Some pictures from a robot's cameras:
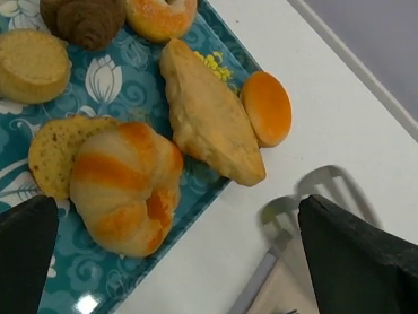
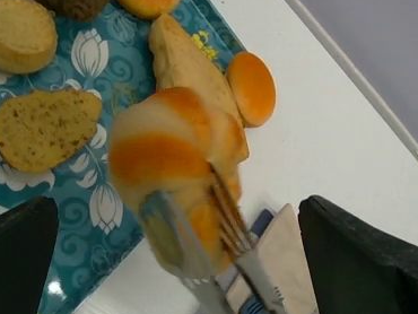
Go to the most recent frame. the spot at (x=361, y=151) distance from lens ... 586 mm
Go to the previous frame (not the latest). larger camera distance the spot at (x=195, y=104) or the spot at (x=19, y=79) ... the spot at (x=195, y=104)
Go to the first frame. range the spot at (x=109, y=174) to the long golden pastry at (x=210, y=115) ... 114 mm
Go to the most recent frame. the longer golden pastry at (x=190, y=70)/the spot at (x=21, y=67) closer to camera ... the spot at (x=21, y=67)
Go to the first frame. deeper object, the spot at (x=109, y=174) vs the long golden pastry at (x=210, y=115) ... the long golden pastry at (x=210, y=115)
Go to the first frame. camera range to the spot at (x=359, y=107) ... 576 mm
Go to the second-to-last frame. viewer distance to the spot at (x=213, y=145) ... 383 mm
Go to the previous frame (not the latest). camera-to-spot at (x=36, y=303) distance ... 130 mm
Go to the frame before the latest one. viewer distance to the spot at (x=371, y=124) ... 579 mm
